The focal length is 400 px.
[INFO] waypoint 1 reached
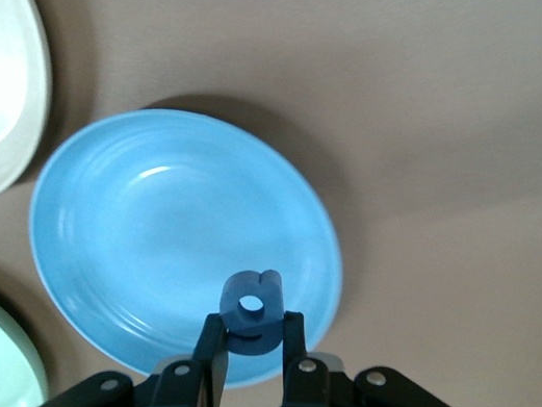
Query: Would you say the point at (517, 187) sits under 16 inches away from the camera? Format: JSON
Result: {"value": true}
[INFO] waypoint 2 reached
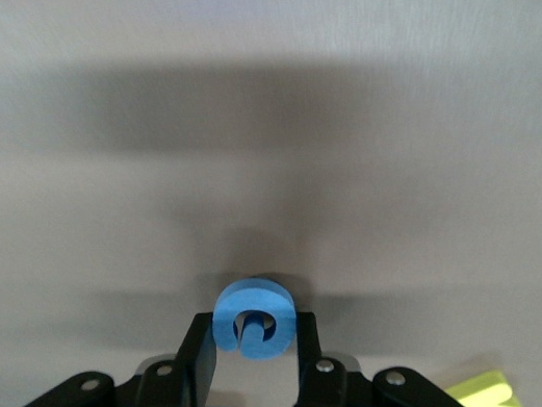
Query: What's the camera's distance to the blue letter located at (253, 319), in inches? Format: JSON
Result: {"value_in": 5.8}
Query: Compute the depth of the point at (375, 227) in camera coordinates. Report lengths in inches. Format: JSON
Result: {"value_in": 5.6}
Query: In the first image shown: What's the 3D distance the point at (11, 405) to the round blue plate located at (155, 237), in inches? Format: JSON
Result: {"value_in": 9.1}
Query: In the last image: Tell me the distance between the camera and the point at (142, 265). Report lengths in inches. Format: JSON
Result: {"value_in": 6.2}
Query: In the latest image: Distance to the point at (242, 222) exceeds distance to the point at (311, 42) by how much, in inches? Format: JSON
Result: {"value_in": 0.9}
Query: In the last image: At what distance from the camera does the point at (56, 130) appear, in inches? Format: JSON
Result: {"value_in": 5.6}
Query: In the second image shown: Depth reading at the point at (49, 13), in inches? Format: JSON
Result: {"value_in": 5.1}
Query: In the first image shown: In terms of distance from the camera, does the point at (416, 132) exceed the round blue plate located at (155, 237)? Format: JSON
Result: {"value": false}
